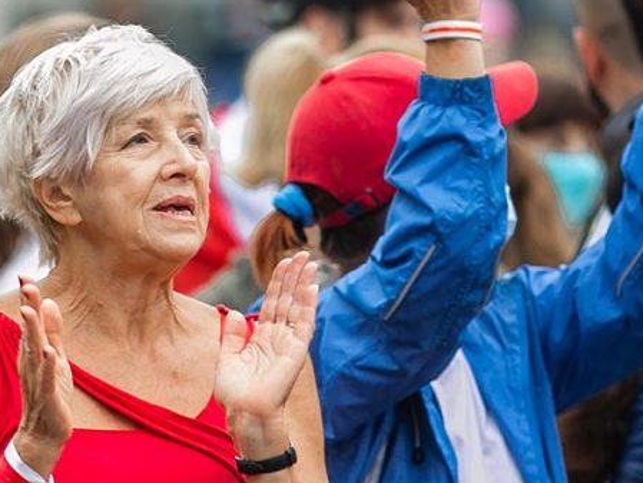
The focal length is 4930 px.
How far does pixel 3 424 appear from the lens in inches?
296

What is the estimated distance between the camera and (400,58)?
9.09 meters

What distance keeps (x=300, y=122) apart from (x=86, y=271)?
1.21m

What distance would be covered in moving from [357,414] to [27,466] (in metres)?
1.43

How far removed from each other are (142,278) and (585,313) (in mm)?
1172

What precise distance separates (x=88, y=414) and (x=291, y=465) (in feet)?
1.18

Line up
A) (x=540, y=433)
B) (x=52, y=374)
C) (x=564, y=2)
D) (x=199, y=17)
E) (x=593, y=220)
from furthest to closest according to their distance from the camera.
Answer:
(x=199, y=17), (x=564, y=2), (x=593, y=220), (x=540, y=433), (x=52, y=374)

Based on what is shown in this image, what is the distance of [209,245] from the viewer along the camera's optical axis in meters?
12.8

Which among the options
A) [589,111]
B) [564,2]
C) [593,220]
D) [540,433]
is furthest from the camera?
[564,2]

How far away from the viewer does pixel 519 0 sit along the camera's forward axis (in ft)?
207

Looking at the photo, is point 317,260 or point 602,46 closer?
point 317,260

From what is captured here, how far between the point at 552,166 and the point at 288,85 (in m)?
2.61

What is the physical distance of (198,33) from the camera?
218ft

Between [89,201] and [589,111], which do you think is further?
[589,111]

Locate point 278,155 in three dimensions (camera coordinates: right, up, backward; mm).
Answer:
(-109, 218, -12513)

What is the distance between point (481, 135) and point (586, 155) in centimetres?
698

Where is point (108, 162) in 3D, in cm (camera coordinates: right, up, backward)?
(-33, 12, -770)

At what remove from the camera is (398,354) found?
819cm

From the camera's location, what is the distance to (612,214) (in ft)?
30.6

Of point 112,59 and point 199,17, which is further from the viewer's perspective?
point 199,17

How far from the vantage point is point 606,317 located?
868 cm

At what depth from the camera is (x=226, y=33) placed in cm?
4970

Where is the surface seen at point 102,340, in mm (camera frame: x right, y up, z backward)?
(-346, -156, -7783)
